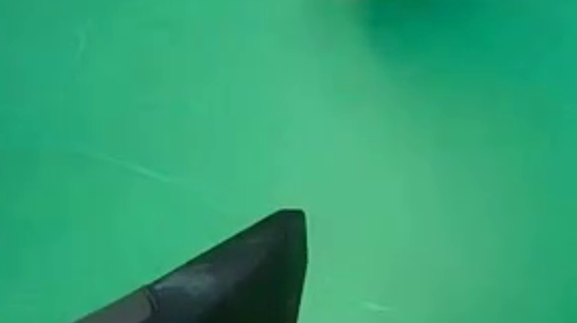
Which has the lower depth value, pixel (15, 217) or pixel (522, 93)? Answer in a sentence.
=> Pixel (522, 93) is closest.
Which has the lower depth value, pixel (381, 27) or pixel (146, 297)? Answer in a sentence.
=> Pixel (146, 297) is closest.
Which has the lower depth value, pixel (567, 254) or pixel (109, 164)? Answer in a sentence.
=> Pixel (567, 254) is closest.
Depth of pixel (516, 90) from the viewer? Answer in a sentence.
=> The depth is 8.3 inches.
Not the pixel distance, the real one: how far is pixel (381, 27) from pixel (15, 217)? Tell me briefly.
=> Somewhere around 5.9 inches.
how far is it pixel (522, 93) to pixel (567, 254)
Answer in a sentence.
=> They're about 2.2 inches apart.
